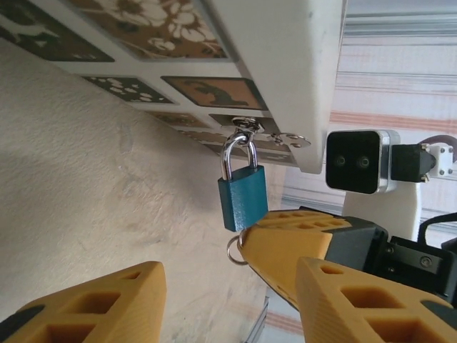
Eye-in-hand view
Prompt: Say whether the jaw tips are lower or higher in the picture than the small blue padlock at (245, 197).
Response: lower

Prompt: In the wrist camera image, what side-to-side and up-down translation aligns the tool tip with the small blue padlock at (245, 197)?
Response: 0.008 m right; 0.006 m up

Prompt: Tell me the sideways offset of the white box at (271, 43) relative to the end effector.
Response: 0.008 m right

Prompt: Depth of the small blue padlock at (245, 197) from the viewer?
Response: 0.124 m

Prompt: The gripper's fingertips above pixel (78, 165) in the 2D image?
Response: no

